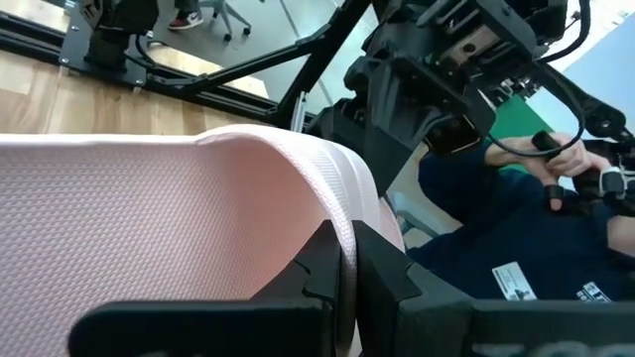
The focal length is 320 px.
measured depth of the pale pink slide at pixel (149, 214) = 13.2 centimetres
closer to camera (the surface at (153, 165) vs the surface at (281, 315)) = The surface at (281, 315)
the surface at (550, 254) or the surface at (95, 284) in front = The surface at (95, 284)
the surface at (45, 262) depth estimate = 11.6 centimetres
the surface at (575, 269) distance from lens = 70.9 centimetres
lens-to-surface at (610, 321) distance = 3.6 centimetres
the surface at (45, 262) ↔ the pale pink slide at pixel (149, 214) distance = 3.8 centimetres
